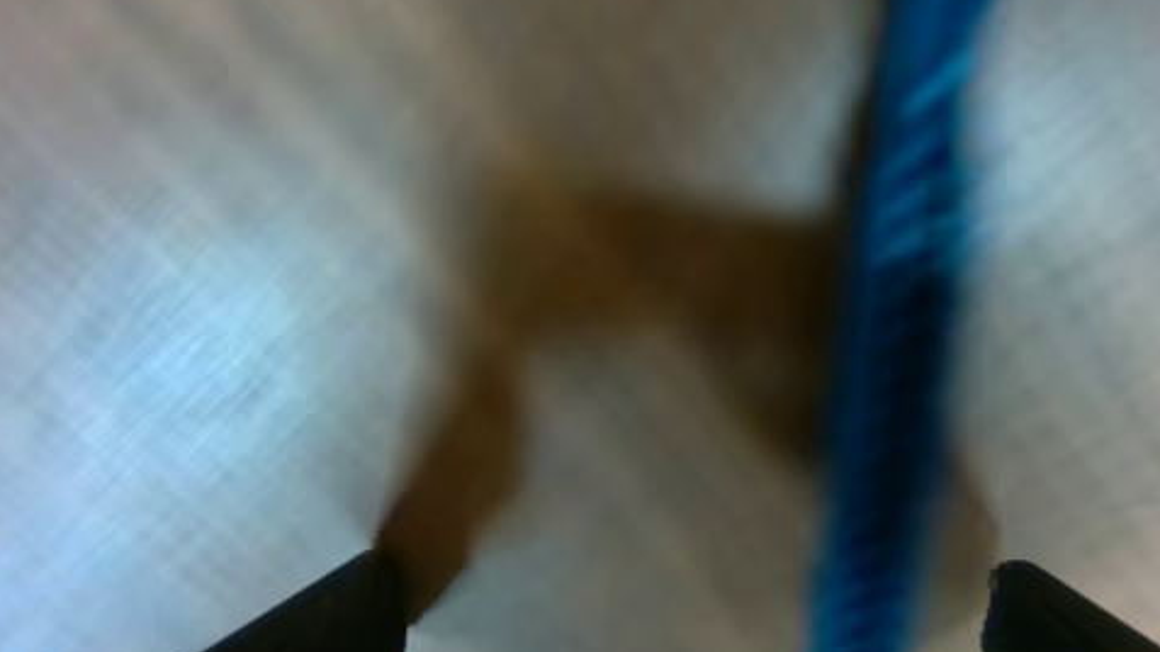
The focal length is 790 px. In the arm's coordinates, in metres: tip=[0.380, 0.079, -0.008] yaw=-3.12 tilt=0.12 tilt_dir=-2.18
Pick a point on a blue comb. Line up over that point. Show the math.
Blue comb: at (908, 256)
Spot straight below the gripper: (689, 570)
Gap right in the picture: about 0.024 m
Gap up in the picture: about 0.040 m
Picture right, in the arm's axes = (cos(yaw), sin(yaw)) = (cos(-3.12), sin(-3.12)) = (-1.000, -0.022)
Picture up, in the arm's axes = (-sin(yaw), cos(yaw)) = (0.022, -1.000)
Move = gap right * picture right + gap up * picture up = 0.024 * (-1.000, -0.022) + 0.040 * (0.022, -1.000) = (-0.023, -0.041) m
Target = tip + move = (0.380, 0.079) + (-0.023, -0.041) = (0.357, 0.038) m
Length of the move = sqrt((-0.023)^2 + (-0.041)^2) = 0.047 m
Lined up before the move (within 0.02 m)? 0.047 >= 0.02, so no
